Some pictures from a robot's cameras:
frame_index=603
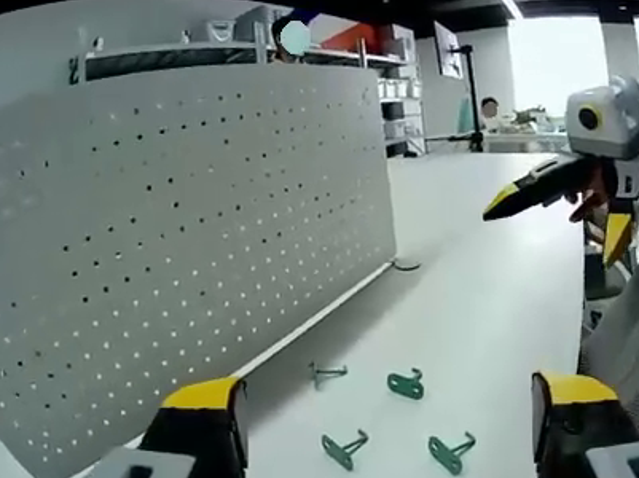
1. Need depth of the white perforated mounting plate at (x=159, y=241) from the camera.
32.4 cm.
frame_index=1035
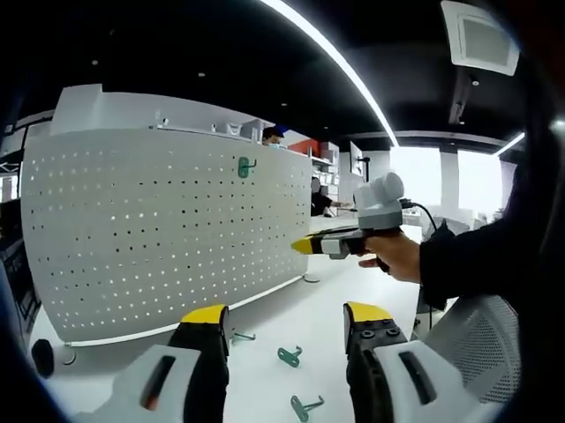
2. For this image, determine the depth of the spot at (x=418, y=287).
44.0 cm.
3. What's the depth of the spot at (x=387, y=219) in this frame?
21.7 cm.
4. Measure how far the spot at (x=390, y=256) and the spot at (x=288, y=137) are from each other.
447.2 cm.
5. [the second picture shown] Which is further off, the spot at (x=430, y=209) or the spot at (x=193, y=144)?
The spot at (x=430, y=209).
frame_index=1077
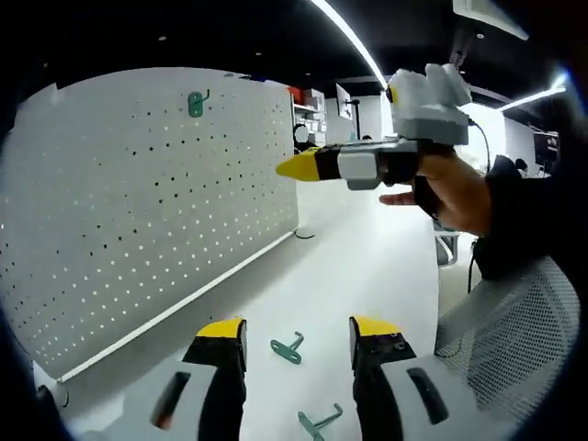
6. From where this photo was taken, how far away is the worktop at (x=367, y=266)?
35.4 cm.
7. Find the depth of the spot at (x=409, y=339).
19.4 cm.
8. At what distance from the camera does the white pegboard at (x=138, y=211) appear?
19.6 cm.
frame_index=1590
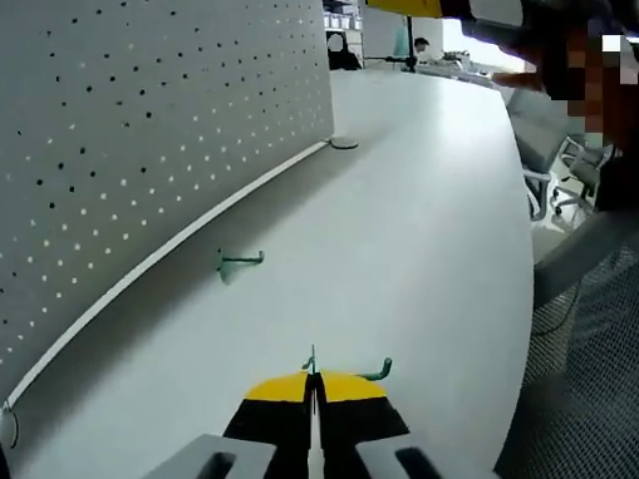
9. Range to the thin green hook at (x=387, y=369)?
15.9 cm.
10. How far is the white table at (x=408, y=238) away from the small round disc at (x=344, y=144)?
26.1 cm.
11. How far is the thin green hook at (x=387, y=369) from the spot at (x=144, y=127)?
29.7 cm.
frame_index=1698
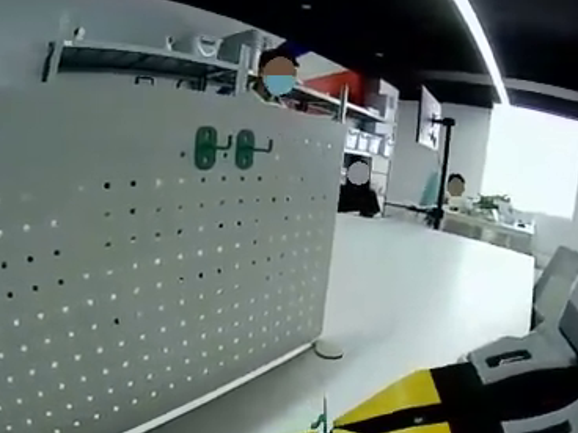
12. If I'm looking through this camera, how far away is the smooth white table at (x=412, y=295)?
80.4 cm.
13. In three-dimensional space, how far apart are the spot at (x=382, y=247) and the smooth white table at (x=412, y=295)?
50.9 cm.
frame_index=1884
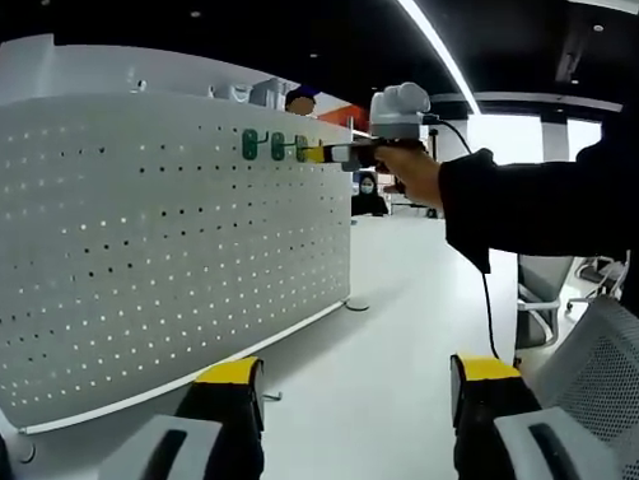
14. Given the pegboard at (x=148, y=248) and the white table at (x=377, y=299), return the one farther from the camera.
The white table.
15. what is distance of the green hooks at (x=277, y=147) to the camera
39.0 cm.
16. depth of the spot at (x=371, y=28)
242.9 cm.
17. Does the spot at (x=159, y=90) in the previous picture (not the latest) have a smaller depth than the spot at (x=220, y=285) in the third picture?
Yep.
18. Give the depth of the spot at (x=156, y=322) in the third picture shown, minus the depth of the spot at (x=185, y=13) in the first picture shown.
-221.6 cm.
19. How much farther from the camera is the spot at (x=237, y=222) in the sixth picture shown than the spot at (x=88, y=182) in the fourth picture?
18.7 cm.
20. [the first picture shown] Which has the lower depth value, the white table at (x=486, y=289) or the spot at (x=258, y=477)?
The spot at (x=258, y=477).
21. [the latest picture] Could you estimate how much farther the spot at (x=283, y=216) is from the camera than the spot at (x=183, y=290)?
11.2 cm.
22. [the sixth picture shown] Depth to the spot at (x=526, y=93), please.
320.1 cm.
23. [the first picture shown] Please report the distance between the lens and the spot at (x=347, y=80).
49.8 cm.
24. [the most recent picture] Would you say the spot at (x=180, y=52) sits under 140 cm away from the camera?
Nope.
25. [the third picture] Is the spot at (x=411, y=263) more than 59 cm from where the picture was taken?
Nope.
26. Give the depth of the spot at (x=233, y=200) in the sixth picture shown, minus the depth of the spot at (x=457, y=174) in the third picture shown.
23.7 cm.
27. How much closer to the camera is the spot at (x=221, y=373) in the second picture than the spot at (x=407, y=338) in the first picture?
37.2 cm.
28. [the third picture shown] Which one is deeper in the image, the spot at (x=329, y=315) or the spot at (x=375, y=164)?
The spot at (x=329, y=315).
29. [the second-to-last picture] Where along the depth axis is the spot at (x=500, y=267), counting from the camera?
117.8 cm.
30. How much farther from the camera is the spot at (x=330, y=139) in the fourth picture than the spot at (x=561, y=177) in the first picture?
20.8 cm.
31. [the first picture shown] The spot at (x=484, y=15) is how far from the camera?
404.6 cm.
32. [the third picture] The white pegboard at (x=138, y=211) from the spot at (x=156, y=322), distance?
18.0 cm.
